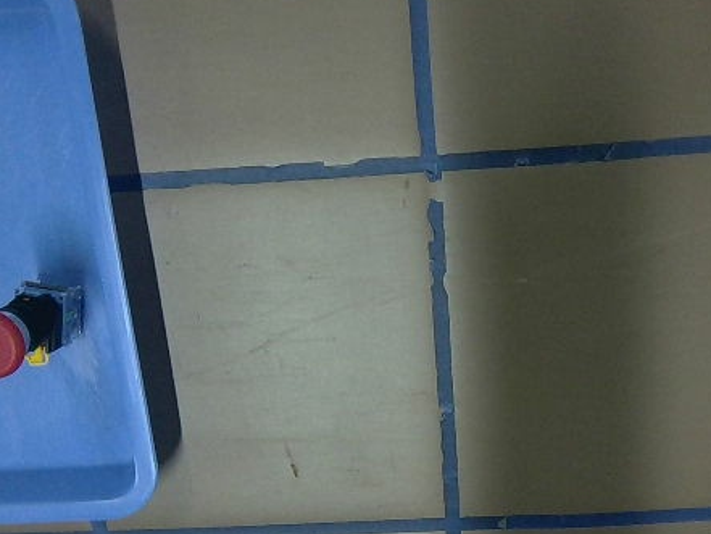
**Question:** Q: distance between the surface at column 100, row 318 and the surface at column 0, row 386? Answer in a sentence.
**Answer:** My estimate is 86 mm.

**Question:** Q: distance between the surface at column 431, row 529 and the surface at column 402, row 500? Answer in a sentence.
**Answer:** My estimate is 29 mm.

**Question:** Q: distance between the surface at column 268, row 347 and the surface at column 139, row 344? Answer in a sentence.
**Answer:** My estimate is 82 mm.

